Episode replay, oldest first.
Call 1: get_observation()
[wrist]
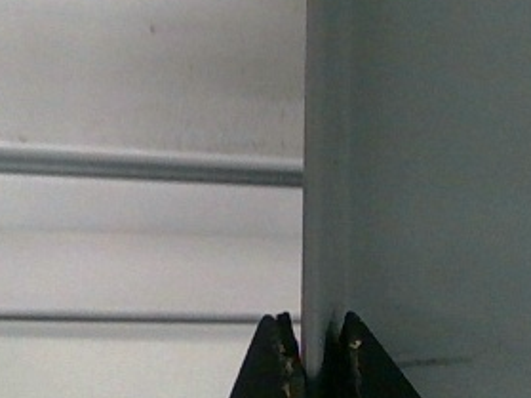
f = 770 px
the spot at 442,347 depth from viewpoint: 10.5 cm
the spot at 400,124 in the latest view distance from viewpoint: 11.2 cm
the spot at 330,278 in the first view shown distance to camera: 9.8 cm
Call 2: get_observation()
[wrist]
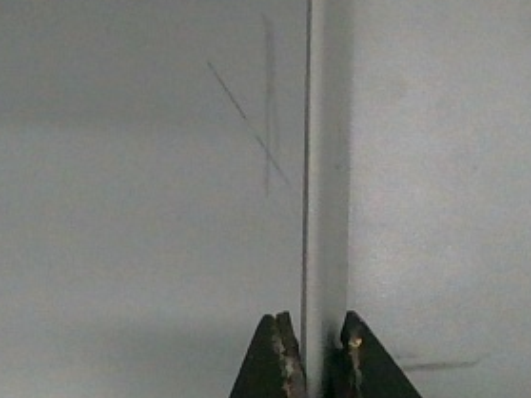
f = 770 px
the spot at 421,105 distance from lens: 11.6 cm
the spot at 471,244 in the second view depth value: 11.0 cm
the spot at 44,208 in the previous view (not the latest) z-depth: 24.3 cm
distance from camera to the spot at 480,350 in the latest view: 10.6 cm
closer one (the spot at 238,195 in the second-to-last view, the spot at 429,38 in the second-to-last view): the spot at 429,38 in the second-to-last view
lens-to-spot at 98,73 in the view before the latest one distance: 23.0 cm
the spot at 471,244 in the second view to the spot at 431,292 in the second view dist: 0.9 cm
